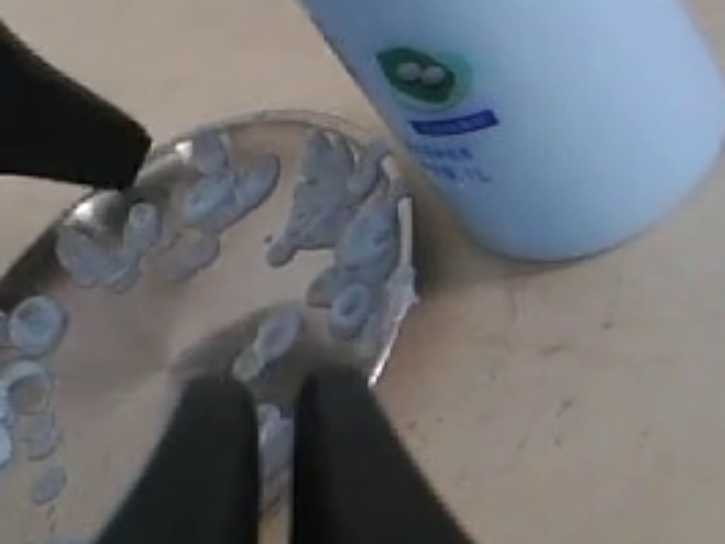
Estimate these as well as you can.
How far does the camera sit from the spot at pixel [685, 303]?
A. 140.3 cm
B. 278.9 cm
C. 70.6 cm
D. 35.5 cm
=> D
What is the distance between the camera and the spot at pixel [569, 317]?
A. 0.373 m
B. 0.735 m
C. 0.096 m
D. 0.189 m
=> A
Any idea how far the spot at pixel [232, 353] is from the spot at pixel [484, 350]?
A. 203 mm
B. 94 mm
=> B
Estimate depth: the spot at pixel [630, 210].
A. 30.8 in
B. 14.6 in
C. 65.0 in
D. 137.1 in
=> B
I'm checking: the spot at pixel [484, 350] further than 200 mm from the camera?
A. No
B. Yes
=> B
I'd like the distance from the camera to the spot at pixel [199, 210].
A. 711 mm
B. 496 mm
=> B
